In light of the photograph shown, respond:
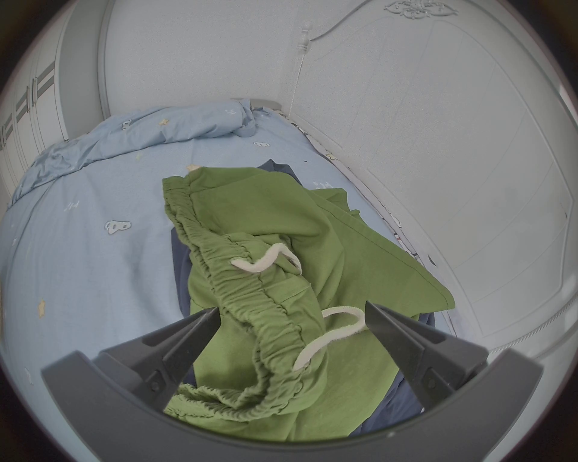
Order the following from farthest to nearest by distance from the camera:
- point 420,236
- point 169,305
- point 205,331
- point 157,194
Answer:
point 420,236 > point 157,194 > point 169,305 > point 205,331

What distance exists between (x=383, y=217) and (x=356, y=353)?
0.299 m

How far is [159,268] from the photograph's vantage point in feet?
0.542

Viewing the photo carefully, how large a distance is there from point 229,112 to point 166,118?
219 millimetres

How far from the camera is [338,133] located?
0.472 metres

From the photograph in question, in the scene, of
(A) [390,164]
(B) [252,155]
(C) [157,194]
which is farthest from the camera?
(B) [252,155]

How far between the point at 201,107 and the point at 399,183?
2.237 feet

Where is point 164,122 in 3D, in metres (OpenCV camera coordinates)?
(-0.392, -0.343, 0.346)

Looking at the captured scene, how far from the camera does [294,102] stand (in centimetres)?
71.4

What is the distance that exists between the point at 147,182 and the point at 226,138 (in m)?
0.286

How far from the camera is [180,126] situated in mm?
366

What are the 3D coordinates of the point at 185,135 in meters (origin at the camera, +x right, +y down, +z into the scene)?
(-0.318, -0.296, 0.379)

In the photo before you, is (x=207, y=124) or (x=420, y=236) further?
(x=207, y=124)

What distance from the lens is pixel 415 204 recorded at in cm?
28.1

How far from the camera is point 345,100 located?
39.8 centimetres

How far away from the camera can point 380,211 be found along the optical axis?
340mm

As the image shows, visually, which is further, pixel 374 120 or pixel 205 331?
pixel 374 120

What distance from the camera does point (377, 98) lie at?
0.296 m

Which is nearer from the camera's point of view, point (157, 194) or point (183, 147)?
point (157, 194)

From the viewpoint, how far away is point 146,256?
16.8 centimetres

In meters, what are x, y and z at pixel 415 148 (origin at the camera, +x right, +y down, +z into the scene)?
(0.275, -0.180, 0.252)

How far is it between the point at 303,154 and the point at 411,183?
1.004ft

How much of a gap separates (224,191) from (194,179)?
3.8 cm
